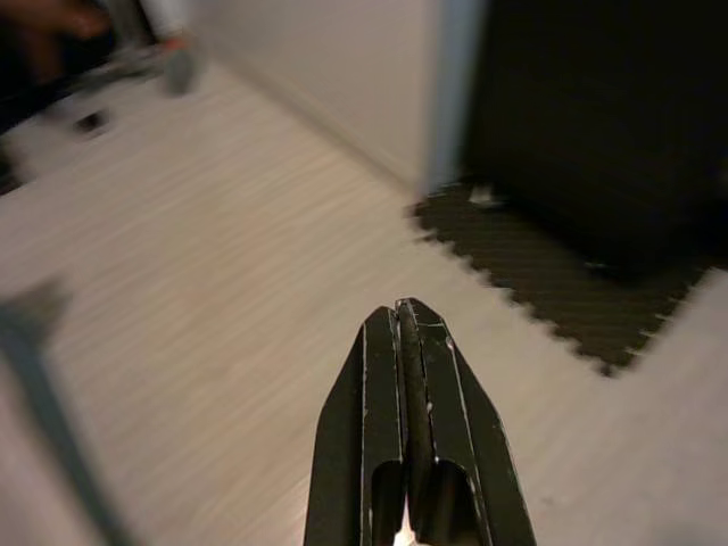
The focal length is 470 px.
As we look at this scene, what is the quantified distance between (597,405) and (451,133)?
0.600 metres

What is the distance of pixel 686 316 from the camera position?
891 mm

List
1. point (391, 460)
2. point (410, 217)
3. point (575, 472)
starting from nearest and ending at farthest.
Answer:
point (391, 460)
point (575, 472)
point (410, 217)

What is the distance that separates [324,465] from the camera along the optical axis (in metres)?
0.068

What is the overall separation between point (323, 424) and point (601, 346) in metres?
0.903

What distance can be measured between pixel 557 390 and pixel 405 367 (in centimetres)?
84.3

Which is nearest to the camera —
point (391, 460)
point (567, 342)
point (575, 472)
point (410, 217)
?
point (391, 460)

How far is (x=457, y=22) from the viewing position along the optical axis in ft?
2.658

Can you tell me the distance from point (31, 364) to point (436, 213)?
875 millimetres

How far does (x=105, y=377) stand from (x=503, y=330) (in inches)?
30.14

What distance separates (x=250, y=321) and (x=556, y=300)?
0.606 metres

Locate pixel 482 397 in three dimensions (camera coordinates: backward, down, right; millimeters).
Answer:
(-76, 21, 19)

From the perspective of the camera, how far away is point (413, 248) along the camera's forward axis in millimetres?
1018

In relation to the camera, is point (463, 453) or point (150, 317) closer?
point (463, 453)

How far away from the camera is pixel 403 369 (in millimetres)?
83

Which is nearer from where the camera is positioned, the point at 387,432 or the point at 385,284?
the point at 387,432

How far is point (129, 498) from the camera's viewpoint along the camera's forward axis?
78.7 centimetres

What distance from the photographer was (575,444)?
791 mm

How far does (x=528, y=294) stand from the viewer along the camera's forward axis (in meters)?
0.922

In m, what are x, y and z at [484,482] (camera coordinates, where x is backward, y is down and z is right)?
(-0.065, 0.030, 0.016)

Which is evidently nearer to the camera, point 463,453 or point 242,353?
point 463,453

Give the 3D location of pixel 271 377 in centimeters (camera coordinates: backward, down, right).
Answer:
(-86.7, 19.5, -18.0)

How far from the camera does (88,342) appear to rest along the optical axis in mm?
922
